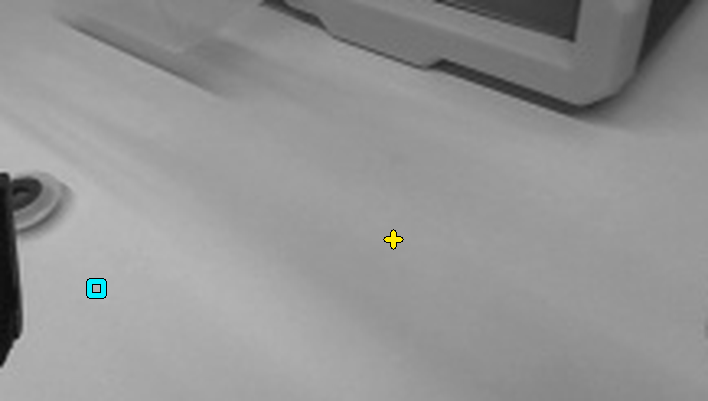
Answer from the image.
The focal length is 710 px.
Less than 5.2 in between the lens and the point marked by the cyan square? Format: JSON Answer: {"estimate": false}
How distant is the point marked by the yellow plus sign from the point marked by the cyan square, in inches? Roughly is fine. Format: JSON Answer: {"estimate_in": 4}
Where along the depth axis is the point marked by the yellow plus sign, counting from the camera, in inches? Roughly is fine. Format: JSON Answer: {"estimate_in": 9}
